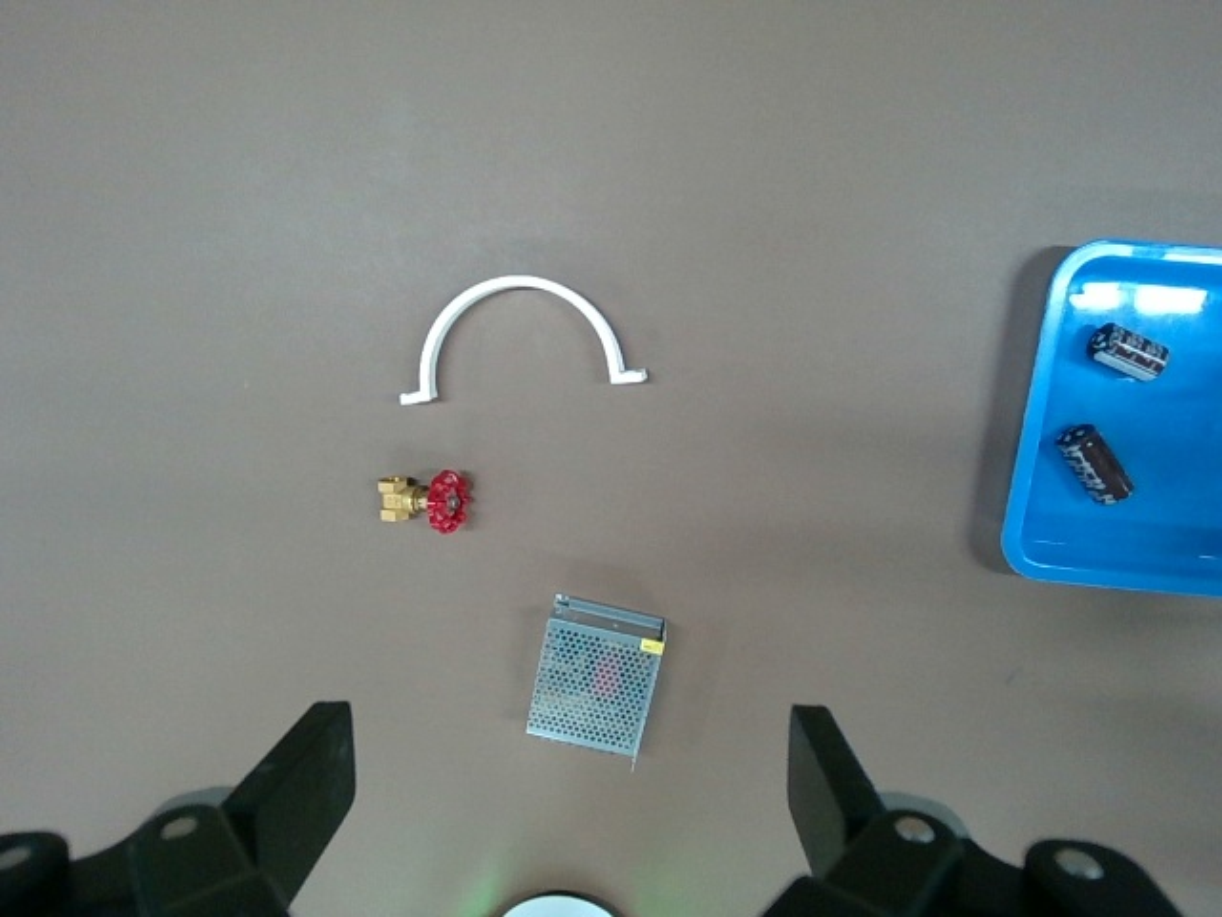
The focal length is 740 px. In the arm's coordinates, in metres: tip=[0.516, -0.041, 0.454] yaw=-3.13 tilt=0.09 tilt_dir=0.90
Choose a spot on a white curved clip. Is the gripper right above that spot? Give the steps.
White curved clip: pixel (621, 377)
Going straight down, the gripper lands at: (635, 454)
Error right in the image ≈ -0.009 m
Error up in the image ≈ 0.065 m
Image right, in the arm's axes = (cos(yaw), sin(yaw)) = (cos(-3.13), sin(-3.13)) = (-1.000, -0.012)
Image up, in the arm's axes = (-sin(yaw), cos(yaw)) = (0.012, -1.000)
Move = error right * image right + error up * image up = -0.009 * (-1.000, -0.012) + 0.065 * (0.012, -1.000) = (0.010, -0.065) m
Target = tip + move = (0.516, -0.041) + (0.010, -0.065) = (0.526, -0.106) m
Length of the move = sqrt(0.010^2 + (-0.065)^2) = 0.066 m
Lined up (within 0.02 m)? 0.066 >= 0.02, so no
